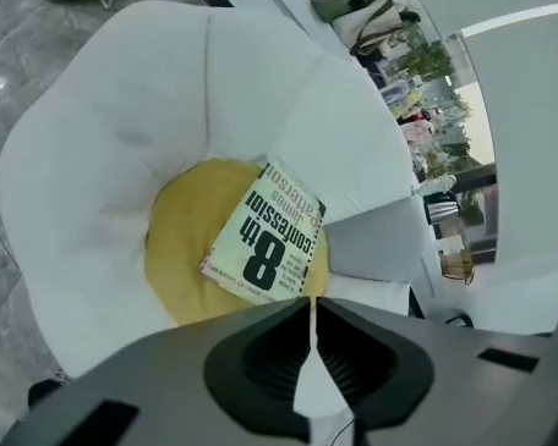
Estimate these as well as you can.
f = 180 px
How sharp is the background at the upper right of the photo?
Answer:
Somewhat blurry
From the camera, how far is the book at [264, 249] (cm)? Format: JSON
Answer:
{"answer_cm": 29.6}
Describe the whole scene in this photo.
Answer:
A paperback book lies on the yellow center of a large, padded white object shaped like a flower. Dark gripper parts fill the bottom of the view. A cluttered area with greenery and various items is visible at the upper right, and a grey floor shows at the left.
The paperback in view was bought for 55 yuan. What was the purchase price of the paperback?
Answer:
55 yuan
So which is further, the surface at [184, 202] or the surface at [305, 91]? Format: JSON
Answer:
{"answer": "surface at [305, 91]"}
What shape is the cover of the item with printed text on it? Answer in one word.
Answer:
Rectangular
